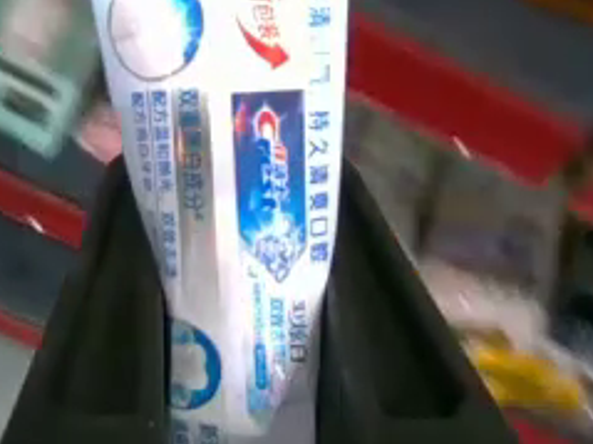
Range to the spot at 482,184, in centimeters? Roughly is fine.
83 centimeters, roughly.
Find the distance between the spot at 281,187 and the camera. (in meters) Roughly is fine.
Estimated at 0.09 meters.
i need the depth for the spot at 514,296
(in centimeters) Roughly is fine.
It's 77 centimeters away.
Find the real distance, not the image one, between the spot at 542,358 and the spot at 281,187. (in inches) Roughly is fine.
Roughly 29 inches in a straight line.
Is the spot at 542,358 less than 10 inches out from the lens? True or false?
false
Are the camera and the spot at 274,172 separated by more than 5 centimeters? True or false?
true
